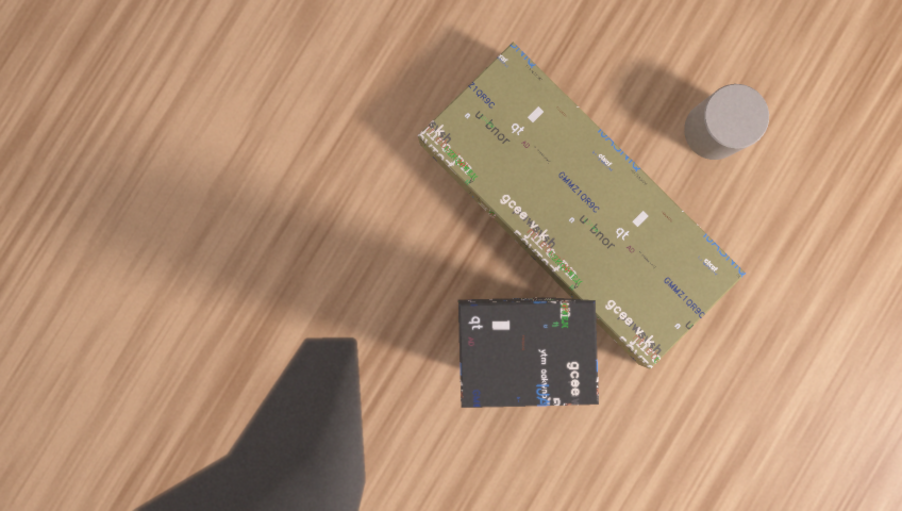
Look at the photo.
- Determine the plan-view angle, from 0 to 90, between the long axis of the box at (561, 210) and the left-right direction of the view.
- Roughly 45°.
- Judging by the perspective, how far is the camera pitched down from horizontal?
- Roughly 87°.
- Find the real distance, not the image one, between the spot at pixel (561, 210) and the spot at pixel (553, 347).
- Roughly 12.9 cm.
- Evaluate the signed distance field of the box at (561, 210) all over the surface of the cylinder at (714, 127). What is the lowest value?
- Roughly 3.4 cm.
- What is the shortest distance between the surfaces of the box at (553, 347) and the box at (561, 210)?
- Roughly 0.8 cm.
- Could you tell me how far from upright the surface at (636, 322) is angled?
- Roughly 90°.
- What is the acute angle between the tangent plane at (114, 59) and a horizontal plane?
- Roughly 0°.
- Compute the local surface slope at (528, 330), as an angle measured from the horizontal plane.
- Roughly 0°.
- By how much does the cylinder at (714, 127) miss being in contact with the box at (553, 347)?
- Roughly 11.0 cm.
